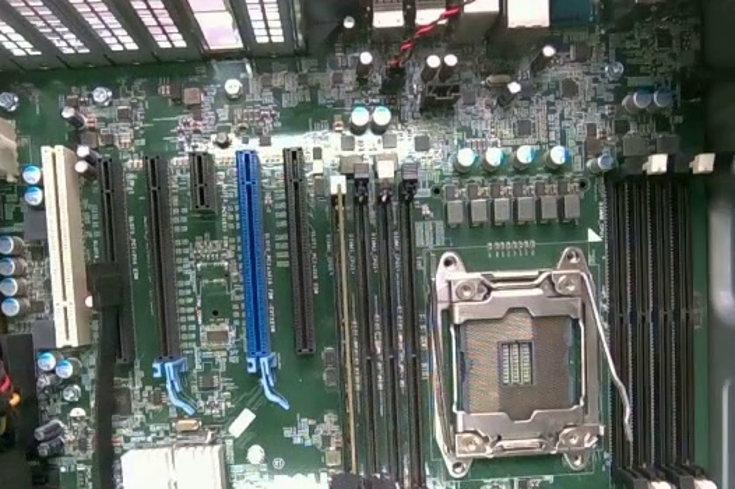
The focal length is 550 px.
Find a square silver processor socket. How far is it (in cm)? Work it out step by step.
Position in the image: (512, 354)
Edge pixels: (513, 271), (518, 454)
Size in pixels = √((518 - 513)² + (454 - 271)²) = 183 px
Actual size ≈ 8.3 cm
Depth = focal length × actual size / size in pixels = 550 × 8.3 / 183 = 24.9 cm
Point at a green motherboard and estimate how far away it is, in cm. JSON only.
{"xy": [211, 306], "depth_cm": 25.1}
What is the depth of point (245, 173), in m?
0.239
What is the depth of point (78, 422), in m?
0.254
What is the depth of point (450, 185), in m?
0.247
